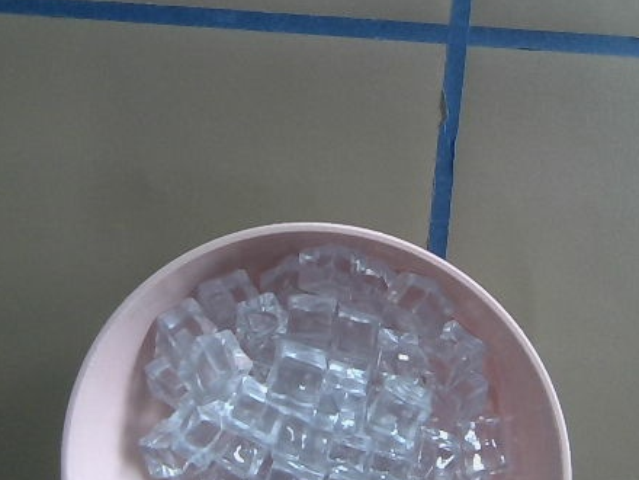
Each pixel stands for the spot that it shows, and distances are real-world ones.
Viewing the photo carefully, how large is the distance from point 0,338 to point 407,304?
231 mm

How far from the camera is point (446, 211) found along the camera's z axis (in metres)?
0.35

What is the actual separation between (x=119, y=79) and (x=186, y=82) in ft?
0.12

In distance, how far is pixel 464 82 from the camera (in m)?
0.34

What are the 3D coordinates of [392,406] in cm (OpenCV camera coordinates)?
(3.2, 7.2, 29.4)

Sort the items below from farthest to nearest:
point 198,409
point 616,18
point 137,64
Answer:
point 137,64 > point 616,18 > point 198,409

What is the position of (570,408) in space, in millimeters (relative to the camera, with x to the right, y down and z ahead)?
(132, 88, 352)

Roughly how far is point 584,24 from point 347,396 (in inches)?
8.62

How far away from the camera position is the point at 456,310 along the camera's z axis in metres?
0.30

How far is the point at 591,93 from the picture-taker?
1.102 feet

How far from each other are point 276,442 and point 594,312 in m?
0.18

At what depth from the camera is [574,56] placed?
13.19 inches

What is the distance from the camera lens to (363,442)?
0.30 metres

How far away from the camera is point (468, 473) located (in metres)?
0.31

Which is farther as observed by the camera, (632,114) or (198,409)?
(632,114)

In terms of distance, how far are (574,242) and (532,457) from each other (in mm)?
116

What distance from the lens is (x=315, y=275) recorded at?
31.0 centimetres

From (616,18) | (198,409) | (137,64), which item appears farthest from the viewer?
(137,64)

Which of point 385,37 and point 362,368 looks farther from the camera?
point 385,37

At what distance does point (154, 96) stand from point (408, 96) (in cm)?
13.5

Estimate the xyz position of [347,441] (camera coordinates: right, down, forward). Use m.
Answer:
(0.013, 0.090, 0.302)

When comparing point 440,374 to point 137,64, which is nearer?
point 440,374

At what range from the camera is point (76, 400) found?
0.28m
